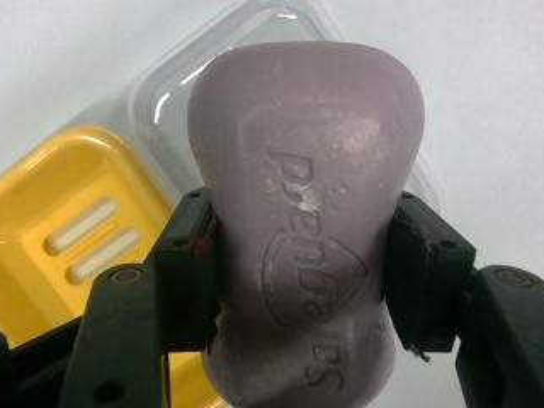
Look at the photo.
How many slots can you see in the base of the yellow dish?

There are two slots visible in the yellow dish.

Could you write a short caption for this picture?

A black gripper holds a purple bar of soap above a clear plastic container and a yellow dish.

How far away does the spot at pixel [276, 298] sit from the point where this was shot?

The camera is 7.5 centimetres from the spot at pixel [276, 298].

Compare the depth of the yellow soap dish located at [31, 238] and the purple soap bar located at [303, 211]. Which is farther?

The yellow soap dish lies farther out.

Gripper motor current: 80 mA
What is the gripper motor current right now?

80 mA

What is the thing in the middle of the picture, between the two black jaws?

It's a purple bar of soap with lettering pressed into it.

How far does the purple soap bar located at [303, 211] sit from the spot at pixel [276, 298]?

Around 1.9 centimetres.

